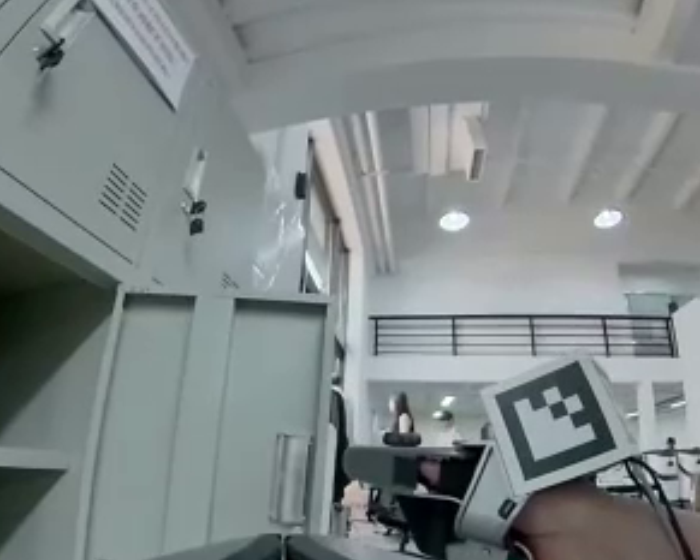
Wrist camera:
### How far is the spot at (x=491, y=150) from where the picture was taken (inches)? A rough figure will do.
Approximately 199in

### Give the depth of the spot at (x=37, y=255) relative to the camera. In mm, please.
Approximately 311mm

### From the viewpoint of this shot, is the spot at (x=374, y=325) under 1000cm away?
Yes

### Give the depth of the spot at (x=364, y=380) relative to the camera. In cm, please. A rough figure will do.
Approximately 606cm

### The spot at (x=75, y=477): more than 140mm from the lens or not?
Yes

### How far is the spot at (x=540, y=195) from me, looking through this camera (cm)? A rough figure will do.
Approximately 568cm

